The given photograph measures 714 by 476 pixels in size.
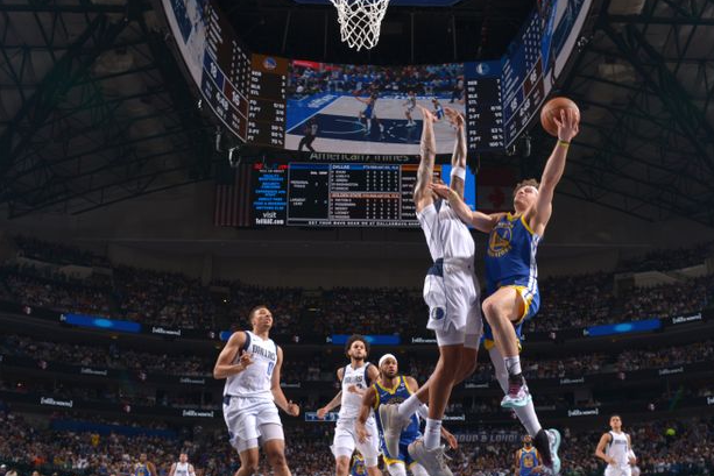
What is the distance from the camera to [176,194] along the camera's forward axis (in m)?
41.4

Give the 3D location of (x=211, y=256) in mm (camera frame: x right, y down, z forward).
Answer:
(-7694, 985, 43222)

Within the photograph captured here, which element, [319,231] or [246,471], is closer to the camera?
[246,471]

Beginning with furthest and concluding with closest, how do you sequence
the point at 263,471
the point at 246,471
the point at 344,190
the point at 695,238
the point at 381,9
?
the point at 695,238 → the point at 263,471 → the point at 344,190 → the point at 381,9 → the point at 246,471

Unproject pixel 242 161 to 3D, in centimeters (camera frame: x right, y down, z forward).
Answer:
(-476, -321, 3410)

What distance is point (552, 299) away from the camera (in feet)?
135

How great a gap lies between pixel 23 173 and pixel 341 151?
13.4 m

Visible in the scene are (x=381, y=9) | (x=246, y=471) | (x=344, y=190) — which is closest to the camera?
(x=246, y=471)

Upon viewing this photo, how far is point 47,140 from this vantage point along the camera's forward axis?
32480mm

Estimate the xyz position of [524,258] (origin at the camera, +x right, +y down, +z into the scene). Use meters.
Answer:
(1.43, 0.18, 6.94)

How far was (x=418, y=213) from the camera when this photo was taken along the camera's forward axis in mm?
7419

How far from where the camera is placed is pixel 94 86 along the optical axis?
30243 mm

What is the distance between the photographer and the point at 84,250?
41418 millimetres

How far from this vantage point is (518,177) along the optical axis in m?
34.5

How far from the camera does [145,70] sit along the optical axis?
27.7 m

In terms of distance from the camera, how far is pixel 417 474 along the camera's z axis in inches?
385

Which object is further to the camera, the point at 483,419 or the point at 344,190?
the point at 483,419

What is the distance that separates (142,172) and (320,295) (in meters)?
10.8

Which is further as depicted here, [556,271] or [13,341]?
[556,271]

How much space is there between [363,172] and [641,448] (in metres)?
17.1

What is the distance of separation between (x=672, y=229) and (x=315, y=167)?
2159 cm

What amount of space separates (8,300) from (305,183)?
15288 millimetres

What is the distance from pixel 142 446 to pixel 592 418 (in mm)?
20315
